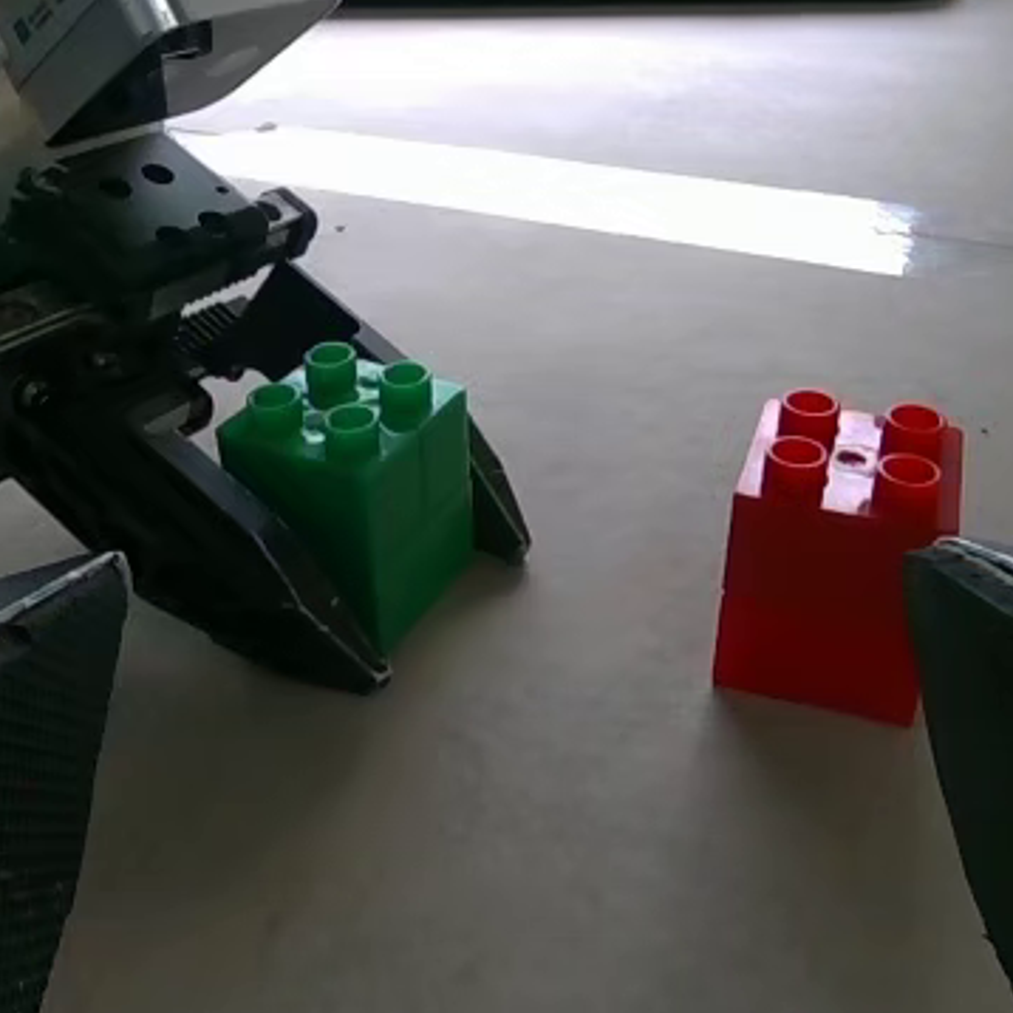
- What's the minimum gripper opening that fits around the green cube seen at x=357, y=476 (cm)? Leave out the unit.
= 3.7
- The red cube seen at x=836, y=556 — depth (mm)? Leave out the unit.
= 160
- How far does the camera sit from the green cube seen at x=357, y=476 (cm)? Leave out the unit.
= 18.1
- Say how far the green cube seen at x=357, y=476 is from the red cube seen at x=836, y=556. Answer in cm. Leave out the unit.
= 7.3
